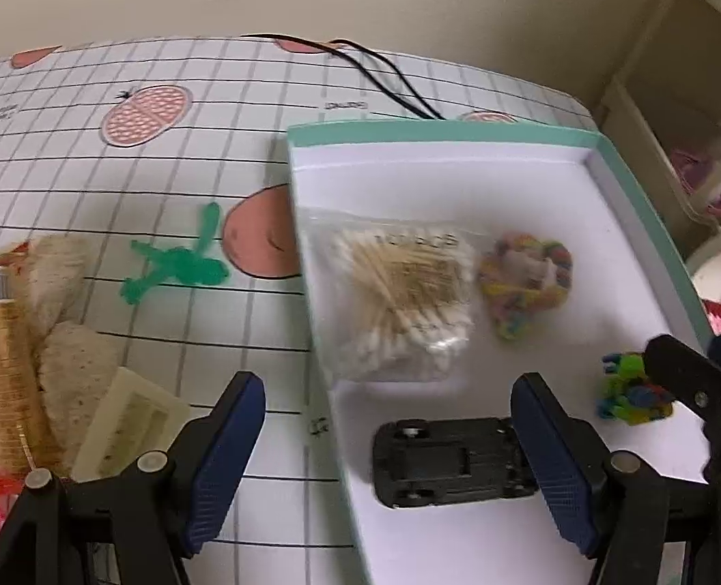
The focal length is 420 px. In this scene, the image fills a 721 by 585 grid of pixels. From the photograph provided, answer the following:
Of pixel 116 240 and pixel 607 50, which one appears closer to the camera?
pixel 116 240

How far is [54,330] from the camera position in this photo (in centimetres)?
14.7

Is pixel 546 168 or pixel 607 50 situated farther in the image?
pixel 607 50

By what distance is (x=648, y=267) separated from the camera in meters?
0.23

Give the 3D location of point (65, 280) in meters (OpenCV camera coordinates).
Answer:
(-0.134, -0.003, 0.156)

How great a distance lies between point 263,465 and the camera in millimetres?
161

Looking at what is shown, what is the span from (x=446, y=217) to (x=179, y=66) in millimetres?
240

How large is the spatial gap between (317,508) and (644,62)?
0.52 metres

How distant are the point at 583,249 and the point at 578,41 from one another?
292 mm

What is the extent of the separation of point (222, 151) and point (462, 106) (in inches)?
7.24

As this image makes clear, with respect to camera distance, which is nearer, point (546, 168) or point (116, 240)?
point (116, 240)

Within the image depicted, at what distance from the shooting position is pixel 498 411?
0.18 meters

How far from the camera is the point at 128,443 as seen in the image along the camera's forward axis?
133 mm

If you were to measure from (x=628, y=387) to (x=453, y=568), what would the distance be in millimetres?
116

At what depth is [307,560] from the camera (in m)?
0.14

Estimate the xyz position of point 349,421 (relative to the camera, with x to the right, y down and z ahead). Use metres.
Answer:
(-0.005, 0.055, 0.172)

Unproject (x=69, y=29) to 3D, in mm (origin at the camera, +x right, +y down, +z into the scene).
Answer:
(-340, -291, 321)

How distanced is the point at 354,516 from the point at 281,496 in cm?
3.6

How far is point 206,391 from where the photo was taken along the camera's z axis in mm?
172

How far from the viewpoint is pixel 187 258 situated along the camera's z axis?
0.606 feet

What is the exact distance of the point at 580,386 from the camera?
7.60 inches

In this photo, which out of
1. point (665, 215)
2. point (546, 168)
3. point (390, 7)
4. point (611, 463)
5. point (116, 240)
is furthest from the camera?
point (390, 7)

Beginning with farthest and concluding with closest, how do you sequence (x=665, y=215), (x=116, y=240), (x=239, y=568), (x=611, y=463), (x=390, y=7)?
(x=390, y=7) > (x=665, y=215) > (x=116, y=240) > (x=239, y=568) > (x=611, y=463)
